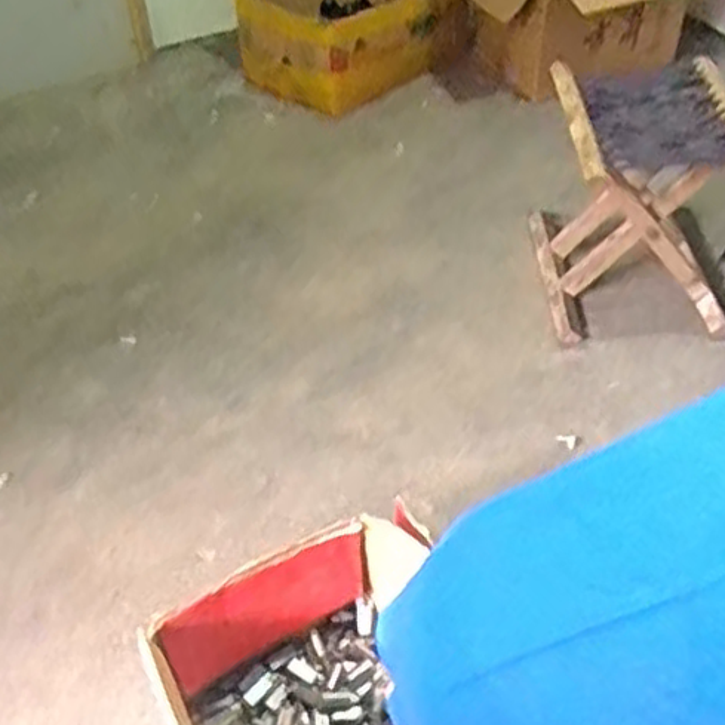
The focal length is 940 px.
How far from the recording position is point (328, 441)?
135.0 centimetres

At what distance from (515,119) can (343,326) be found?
2.663 feet

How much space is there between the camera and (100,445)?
137.1 cm

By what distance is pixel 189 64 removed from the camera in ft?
7.666

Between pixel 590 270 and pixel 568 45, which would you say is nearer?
pixel 590 270

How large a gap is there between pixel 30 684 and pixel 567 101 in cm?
107.0

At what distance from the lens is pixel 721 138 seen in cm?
134.3

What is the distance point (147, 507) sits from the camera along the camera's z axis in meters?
1.266

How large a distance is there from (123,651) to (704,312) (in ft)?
3.255

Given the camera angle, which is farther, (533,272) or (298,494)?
(533,272)

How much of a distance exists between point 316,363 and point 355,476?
9.32 inches

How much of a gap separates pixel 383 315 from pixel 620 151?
45.4cm

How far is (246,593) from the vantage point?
98.2 cm

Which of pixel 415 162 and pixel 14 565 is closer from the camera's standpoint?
pixel 14 565

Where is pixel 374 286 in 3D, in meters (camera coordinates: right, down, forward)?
(0.020, -0.130, 1.605)

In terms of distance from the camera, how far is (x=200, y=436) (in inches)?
53.56

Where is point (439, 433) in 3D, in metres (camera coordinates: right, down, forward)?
(0.111, 0.102, 1.344)

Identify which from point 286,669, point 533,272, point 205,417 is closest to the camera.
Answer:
point 286,669

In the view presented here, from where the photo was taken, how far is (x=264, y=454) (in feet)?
4.391

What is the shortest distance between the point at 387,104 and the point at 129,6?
0.661 metres

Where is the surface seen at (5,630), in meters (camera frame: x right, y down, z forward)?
(-0.439, 0.330, 1.158)

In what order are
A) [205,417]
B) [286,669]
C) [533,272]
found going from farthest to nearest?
[533,272] > [205,417] > [286,669]

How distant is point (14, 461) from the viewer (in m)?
1.385
